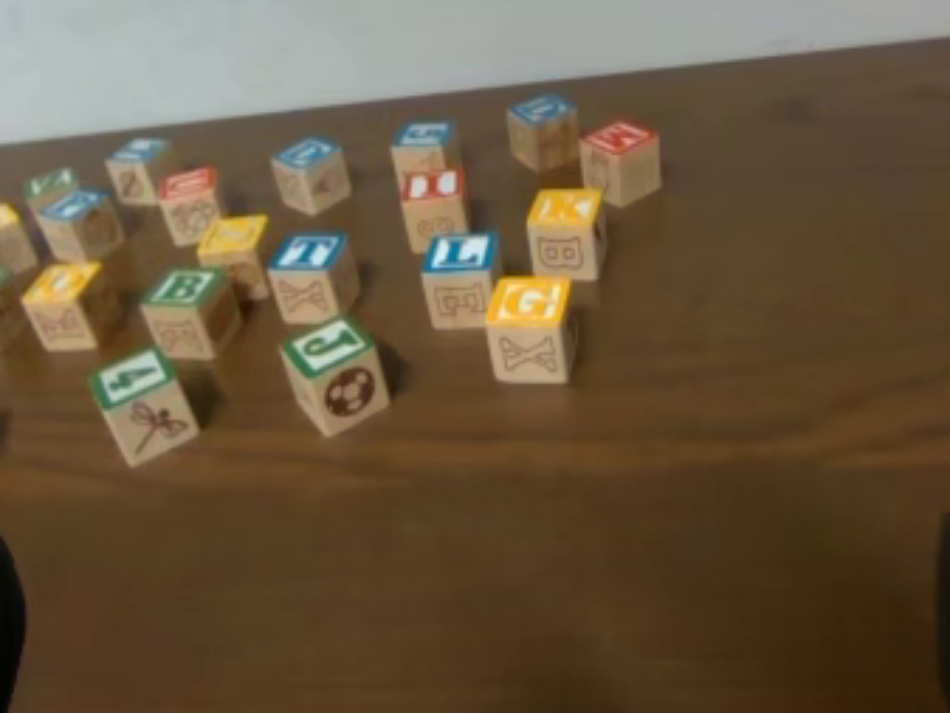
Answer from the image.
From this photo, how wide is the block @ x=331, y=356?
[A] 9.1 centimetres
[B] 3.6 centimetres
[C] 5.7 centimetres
[B]
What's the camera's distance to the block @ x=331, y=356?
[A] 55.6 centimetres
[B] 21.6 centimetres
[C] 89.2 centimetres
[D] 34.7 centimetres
[D]
